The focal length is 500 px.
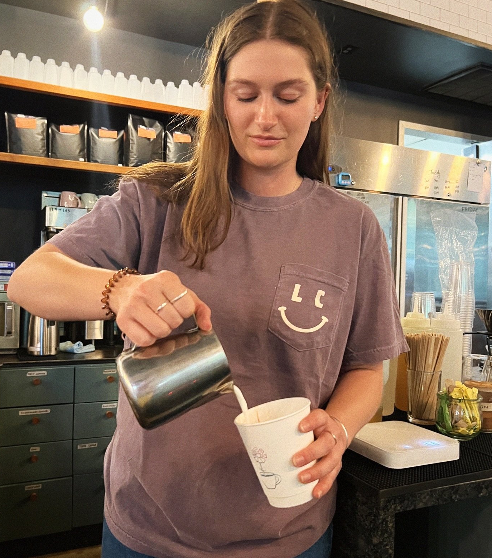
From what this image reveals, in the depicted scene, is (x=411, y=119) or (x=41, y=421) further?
(x=411, y=119)

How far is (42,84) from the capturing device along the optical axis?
8.66 feet

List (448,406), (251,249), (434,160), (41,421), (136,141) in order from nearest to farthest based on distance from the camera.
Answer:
(251,249), (448,406), (41,421), (136,141), (434,160)

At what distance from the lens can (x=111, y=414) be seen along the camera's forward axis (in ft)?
8.22

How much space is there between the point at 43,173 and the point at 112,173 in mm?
391

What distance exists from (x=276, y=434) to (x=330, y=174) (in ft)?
8.66

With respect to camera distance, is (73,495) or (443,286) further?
(443,286)

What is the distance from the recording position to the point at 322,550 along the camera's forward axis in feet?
2.92

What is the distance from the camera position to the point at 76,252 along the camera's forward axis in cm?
83

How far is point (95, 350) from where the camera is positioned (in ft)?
9.05

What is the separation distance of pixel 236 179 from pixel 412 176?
2.66m

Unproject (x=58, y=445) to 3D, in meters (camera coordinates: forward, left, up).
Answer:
(2.41, 0.90, -0.80)

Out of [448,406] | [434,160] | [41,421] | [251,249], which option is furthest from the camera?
[434,160]

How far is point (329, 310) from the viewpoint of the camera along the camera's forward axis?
2.94 ft

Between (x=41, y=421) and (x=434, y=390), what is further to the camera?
(x=41, y=421)

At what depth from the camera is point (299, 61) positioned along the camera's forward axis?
34.4 inches

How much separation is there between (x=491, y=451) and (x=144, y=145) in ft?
8.02

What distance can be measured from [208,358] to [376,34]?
8.54ft

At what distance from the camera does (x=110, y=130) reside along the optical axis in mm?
2870

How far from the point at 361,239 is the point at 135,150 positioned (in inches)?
87.4

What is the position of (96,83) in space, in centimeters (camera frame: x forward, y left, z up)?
(281, 84, 110)

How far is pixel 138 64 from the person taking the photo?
10.7 ft

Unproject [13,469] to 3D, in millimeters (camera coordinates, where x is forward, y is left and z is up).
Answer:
(2329, 1078, -883)
